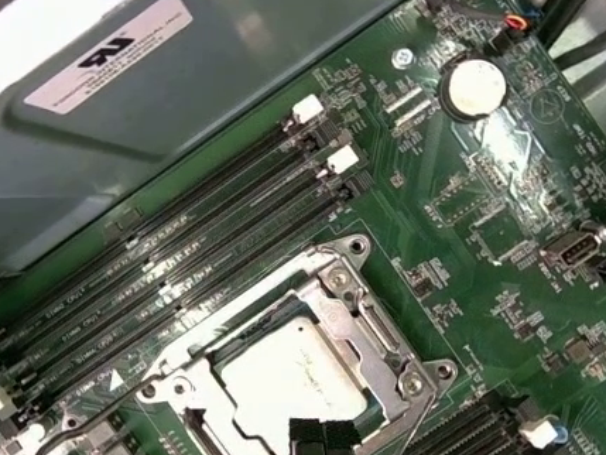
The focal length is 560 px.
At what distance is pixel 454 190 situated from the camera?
204mm

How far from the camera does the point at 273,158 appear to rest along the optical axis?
0.200 meters

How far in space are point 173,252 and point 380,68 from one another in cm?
10.1

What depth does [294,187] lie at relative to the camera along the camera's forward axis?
0.200 m

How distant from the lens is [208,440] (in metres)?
0.205

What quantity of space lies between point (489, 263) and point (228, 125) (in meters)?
0.107

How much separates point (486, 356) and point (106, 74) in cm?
16.8

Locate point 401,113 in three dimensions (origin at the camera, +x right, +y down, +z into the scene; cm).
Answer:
(3.6, -4.1, 20.2)

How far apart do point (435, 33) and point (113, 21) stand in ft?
0.481

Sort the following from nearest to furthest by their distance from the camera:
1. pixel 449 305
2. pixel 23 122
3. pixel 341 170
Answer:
pixel 23 122, pixel 341 170, pixel 449 305

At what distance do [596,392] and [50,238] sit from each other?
205 millimetres

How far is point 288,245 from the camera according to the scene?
203 millimetres

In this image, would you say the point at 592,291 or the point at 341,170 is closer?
the point at 341,170

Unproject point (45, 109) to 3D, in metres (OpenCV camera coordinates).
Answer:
(-0.045, -0.021, 0.095)

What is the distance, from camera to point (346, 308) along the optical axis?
0.200 meters

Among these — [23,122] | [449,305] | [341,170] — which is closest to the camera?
[23,122]

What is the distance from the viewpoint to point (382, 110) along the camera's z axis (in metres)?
0.202

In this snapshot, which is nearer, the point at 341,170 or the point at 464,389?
the point at 341,170

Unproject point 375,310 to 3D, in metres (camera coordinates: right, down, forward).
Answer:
(0.025, 0.029, 0.200)

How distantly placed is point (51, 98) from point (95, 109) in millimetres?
18

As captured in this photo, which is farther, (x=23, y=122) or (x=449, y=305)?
(x=449, y=305)

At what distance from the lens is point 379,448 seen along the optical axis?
208mm

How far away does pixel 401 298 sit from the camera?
8.13 inches
